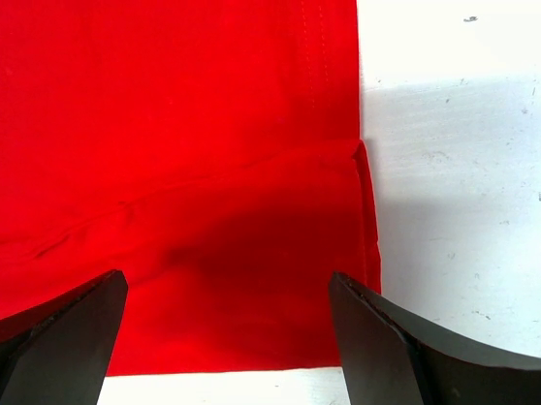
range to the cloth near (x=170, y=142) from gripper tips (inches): 2.7
